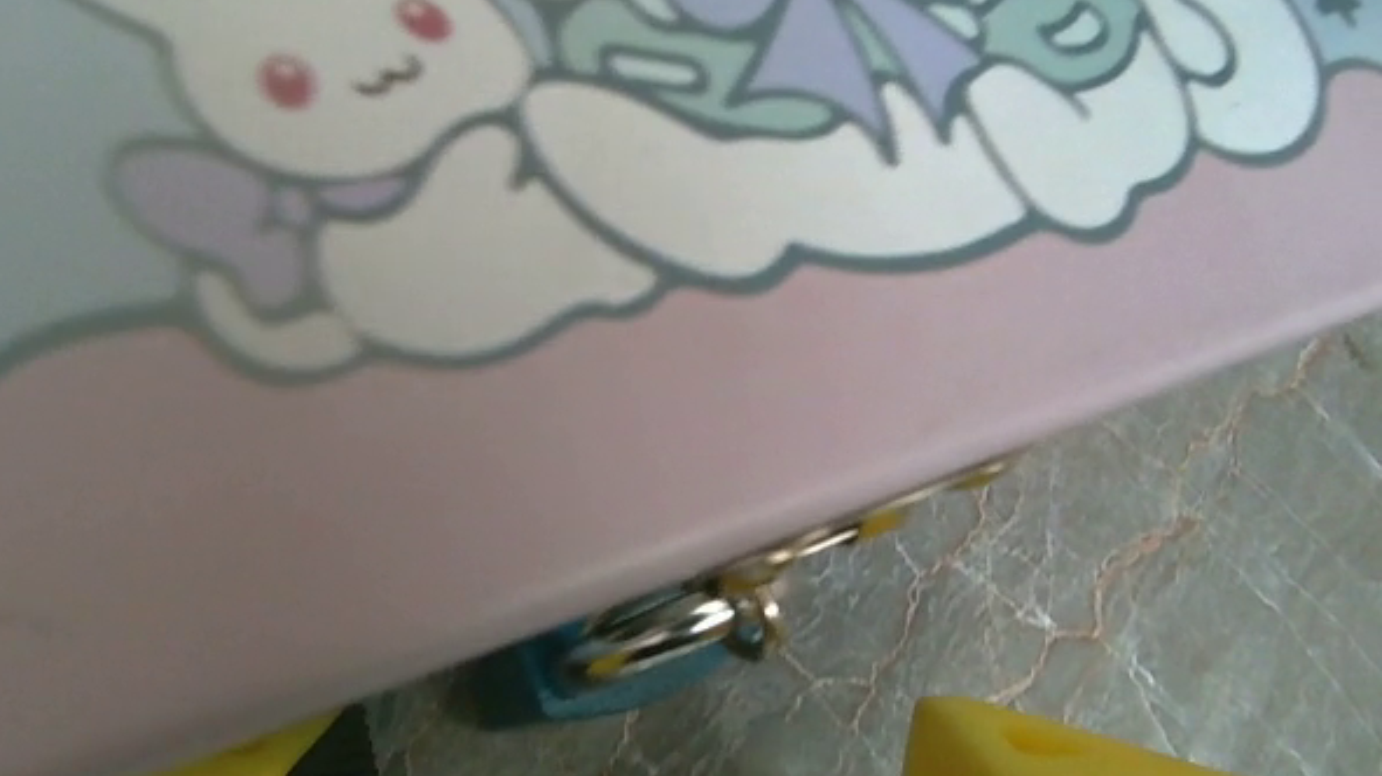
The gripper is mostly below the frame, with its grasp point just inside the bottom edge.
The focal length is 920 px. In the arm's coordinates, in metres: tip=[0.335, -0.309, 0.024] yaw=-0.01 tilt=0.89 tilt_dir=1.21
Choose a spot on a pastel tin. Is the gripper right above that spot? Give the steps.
Pastel tin: at (588, 305)
Where the gripper would land: (591, 741)
Error right in the image ≈ -0.026 m
Error up in the image ≈ 0.016 m
Image right, in the arm's axes = (cos(yaw), sin(yaw)) = (cos(-0.01), sin(-0.01)) = (1.000, -0.010)
Image up, in the arm's axes = (-sin(yaw), cos(yaw)) = (0.010, 1.000)
Move = error right * image right + error up * image up = -0.026 * (1.000, -0.010) + 0.016 * (0.010, 1.000) = (-0.026, 0.016) m
New position = tip + move = (0.335, -0.309) + (-0.026, 0.016) = (0.309, -0.293) m
Length of the move = sqrt((-0.026)^2 + 0.016^2) = 0.031 m
Lined up (within 0.02 m)? 0.031 >= 0.02, so no
